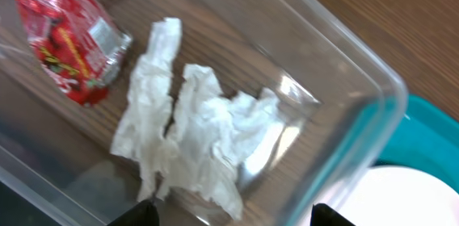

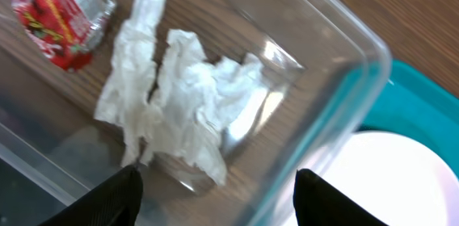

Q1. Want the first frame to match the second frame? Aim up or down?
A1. down

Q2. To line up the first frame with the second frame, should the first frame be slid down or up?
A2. up

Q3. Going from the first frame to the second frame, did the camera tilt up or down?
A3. down

